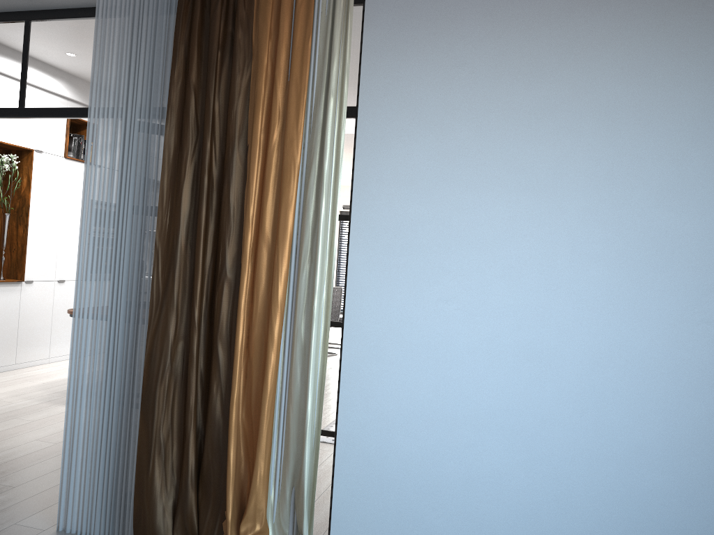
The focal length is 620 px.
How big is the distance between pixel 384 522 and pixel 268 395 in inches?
29.0

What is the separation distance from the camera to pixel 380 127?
2712 millimetres

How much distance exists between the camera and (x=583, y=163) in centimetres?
248

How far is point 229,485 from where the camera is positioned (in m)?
2.63

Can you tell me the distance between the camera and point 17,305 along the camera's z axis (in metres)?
6.64

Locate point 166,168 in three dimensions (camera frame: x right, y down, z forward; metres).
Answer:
(-0.86, -0.38, 2.79)

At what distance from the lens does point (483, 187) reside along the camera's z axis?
2.58 metres

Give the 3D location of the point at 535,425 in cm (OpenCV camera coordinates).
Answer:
(72, 70, 250)

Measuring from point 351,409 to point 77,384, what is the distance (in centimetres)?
139

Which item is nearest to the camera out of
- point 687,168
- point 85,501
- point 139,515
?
point 687,168

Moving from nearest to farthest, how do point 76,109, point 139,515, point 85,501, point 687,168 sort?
point 687,168 < point 139,515 < point 85,501 < point 76,109

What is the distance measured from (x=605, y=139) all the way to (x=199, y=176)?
1.75 m

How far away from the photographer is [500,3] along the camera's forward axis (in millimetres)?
2593

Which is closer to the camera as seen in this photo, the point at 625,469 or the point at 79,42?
the point at 625,469

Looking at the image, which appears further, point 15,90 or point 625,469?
point 15,90

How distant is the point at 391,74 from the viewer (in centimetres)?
271

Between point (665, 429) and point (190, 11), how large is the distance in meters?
2.69

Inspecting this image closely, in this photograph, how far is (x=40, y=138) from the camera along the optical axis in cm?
682

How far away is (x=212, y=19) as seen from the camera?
2792 millimetres

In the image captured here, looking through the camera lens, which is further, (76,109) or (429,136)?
(76,109)

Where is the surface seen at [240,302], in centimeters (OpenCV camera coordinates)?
(-51, 22, 269)

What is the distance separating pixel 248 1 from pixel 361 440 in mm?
2033

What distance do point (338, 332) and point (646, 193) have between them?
1470 mm
